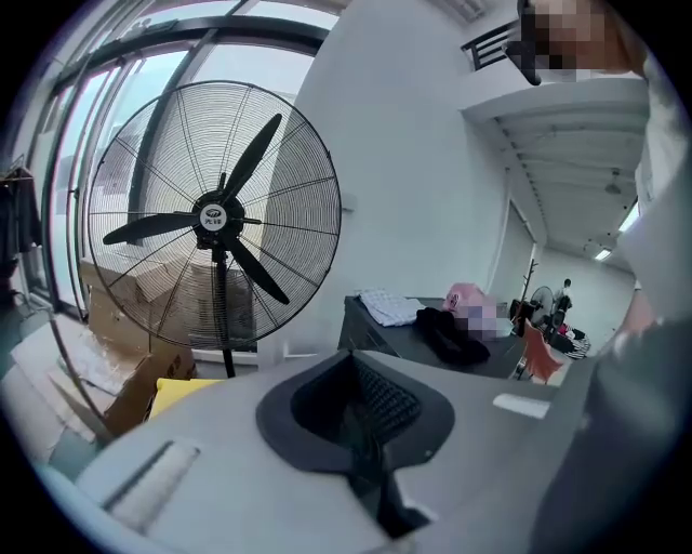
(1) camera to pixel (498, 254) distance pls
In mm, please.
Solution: Pixel (498, 254) sits about 1562 millimeters away.
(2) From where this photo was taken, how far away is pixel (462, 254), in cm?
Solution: Its depth is about 124.7 centimeters.
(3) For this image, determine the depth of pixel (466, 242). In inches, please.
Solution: About 48.5 inches.
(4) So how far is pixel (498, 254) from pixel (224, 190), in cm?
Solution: About 246.7 centimeters.
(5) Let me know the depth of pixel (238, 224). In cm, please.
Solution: That's 38.6 centimeters.
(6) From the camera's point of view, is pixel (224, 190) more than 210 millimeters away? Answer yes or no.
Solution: yes
